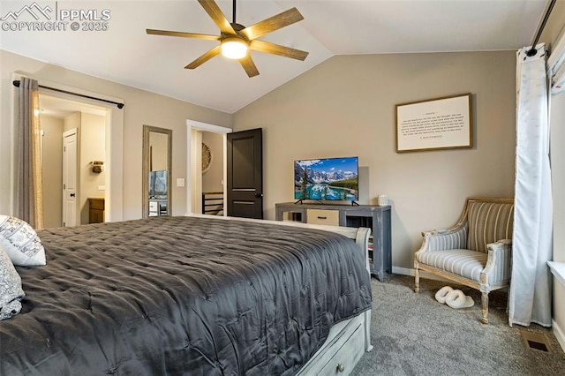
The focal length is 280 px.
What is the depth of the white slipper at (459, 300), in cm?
264.1
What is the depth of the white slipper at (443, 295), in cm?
277.7
